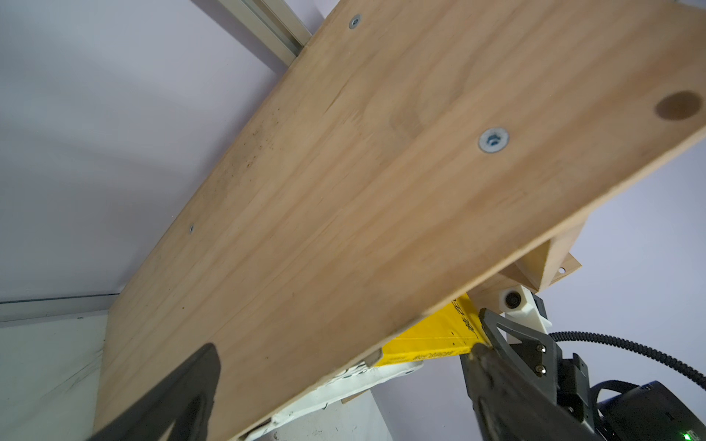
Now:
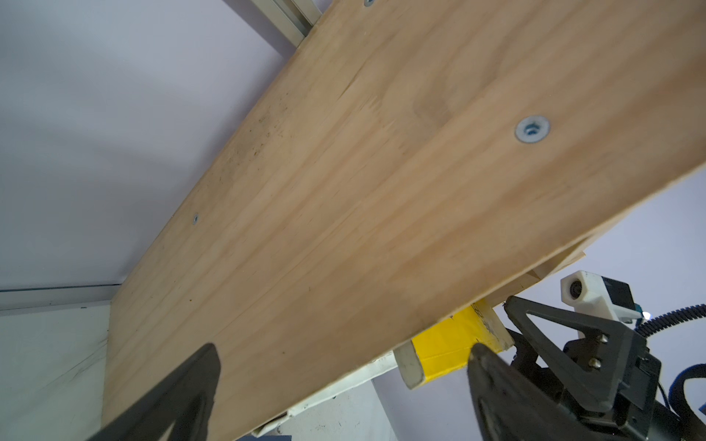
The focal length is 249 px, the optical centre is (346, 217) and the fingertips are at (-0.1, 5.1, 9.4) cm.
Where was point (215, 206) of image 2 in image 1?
[209, 216]
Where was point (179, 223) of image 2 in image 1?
[176, 233]
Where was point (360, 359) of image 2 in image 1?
[337, 362]
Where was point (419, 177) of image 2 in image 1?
[396, 187]
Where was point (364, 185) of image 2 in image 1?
[348, 196]
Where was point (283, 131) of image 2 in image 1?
[274, 144]
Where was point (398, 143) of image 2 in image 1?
[376, 154]
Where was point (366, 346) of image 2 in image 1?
[343, 348]
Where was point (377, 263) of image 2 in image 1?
[354, 268]
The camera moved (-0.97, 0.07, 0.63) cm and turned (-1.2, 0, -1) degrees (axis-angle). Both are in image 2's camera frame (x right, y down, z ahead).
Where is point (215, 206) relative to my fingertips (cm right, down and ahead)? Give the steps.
Match in image 1: (209, 216)
Lens distortion: small
Without the rotation = (209, 216) rotated by (1.2, 0, 1) degrees = (209, 208)
Disparity in x = 209 − 215 = -6 px, too small to triangulate
Estimated depth ≈ 20.1 cm
Right of the camera = (x − centre x) × depth ÷ focal length = (215 − 346) × 20.1 ÷ 249 = -10.6 cm
Down from the camera = (y − centre y) × depth ÷ focal length = (206 − 217) × 20.1 ÷ 249 = -0.9 cm
From the fingertips = (right, down, depth) − fingertips = (-10.6, -0.9, 20.1) − (-0.1, 5.1, 9.4) = (-10.5, -6.0, 10.7) cm
Between the fingers? no
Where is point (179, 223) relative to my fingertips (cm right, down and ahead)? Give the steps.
Match in image 1: (176, 233)
Lens distortion: small
Without the rotation = (176, 233) rotated by (1.2, 0, 1) degrees = (176, 225)
Disparity in x = 176 − 179 = -3 px, too small to triangulate
Estimated depth ≈ 23.1 cm
Right of the camera = (x − centre x) × depth ÷ focal length = (179 − 346) × 23.1 ÷ 249 = -15.5 cm
Down from the camera = (y − centre y) × depth ÷ focal length = (223 − 217) × 23.1 ÷ 249 = 0.6 cm
From the fingertips = (right, down, depth) − fingertips = (-15.5, 0.6, 23.1) − (-0.1, 5.1, 9.4) = (-15.4, -4.5, 13.7) cm
Between the fingers? no
